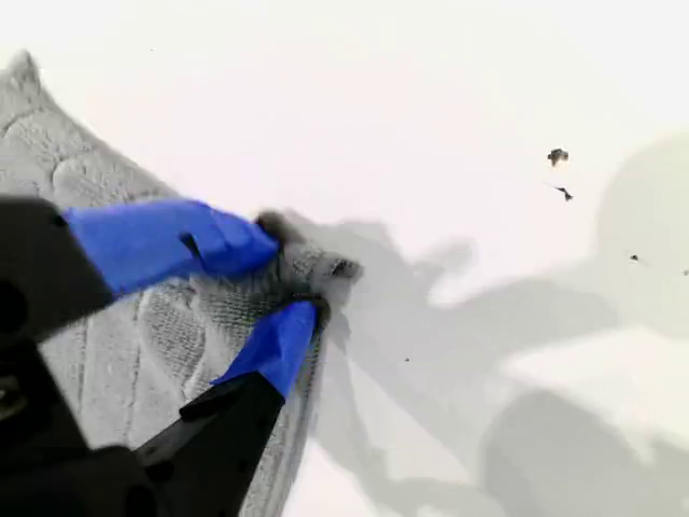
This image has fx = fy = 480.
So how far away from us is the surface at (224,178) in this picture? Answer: 14.7cm
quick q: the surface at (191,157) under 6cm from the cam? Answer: No
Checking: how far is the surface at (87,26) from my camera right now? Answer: 15.9cm
